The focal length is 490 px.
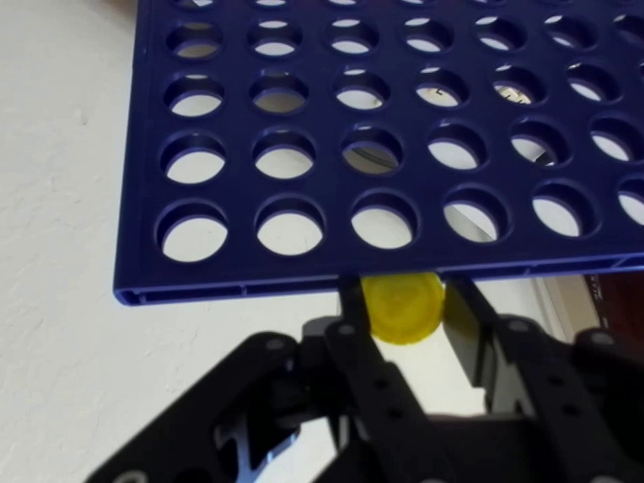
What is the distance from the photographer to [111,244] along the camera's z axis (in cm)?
28.4

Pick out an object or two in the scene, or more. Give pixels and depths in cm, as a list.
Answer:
- yellow circular plastic disc (402, 310): 16.0 cm

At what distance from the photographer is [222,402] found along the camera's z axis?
3.82 inches

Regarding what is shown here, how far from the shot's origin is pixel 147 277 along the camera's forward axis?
158 mm

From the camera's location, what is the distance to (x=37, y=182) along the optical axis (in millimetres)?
263

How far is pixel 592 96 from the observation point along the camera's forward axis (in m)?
0.22

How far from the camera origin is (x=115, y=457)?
0.277 feet

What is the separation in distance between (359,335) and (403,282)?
0.149ft

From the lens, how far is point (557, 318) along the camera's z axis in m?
1.31

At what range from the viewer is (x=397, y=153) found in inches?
7.43

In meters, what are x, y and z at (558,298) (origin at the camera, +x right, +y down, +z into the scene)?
(0.668, 0.162, 1.397)

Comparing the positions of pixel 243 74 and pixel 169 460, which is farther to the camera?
pixel 243 74

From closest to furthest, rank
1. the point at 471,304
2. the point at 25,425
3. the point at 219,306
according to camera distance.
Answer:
the point at 471,304 → the point at 25,425 → the point at 219,306

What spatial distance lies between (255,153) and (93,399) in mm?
155

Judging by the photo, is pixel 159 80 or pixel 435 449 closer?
pixel 435 449

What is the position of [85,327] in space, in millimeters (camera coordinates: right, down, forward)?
(-123, 45, 255)

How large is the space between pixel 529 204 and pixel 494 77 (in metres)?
0.06

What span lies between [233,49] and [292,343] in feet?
0.46
